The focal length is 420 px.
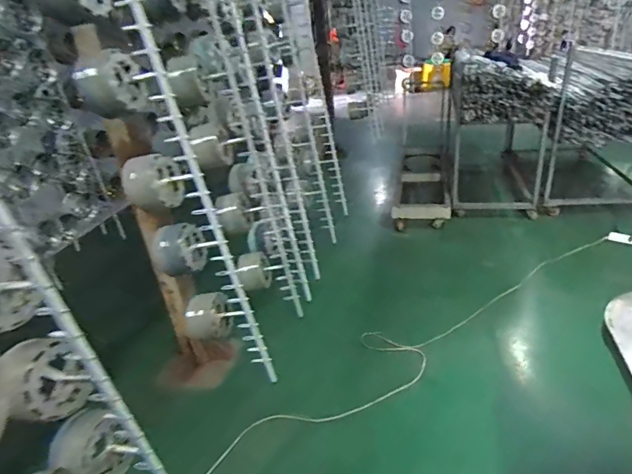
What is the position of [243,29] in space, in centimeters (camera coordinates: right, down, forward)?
(-22.2, -65.1, 134.0)

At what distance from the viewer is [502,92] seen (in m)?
2.508

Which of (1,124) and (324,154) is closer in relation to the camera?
(1,124)

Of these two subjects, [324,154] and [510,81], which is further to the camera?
[510,81]

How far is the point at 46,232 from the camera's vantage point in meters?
1.854

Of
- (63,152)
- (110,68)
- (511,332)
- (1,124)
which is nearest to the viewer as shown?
(110,68)

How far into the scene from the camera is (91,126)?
79.76 inches

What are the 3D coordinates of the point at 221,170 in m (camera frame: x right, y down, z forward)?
(-0.302, -0.215, 1.394)

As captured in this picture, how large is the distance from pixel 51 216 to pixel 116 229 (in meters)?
0.470

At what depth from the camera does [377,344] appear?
221.6cm

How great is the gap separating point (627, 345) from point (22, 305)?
1.340 meters

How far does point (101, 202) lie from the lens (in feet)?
6.984

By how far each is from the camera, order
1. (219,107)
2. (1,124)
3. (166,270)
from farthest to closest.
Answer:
(1,124) → (219,107) → (166,270)

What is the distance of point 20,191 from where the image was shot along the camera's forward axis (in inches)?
66.91

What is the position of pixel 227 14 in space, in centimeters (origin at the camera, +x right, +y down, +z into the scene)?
(-26.7, -68.3, 131.4)

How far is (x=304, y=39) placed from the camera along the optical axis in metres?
1.909

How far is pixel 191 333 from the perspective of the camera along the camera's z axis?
1281 millimetres

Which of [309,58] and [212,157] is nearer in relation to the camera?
[212,157]

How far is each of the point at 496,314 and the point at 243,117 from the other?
174.4 centimetres

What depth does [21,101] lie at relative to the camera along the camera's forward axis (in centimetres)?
169.7

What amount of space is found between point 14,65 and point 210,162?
0.903 metres

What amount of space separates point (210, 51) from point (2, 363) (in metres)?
0.940

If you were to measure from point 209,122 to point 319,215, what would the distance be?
33.47 inches
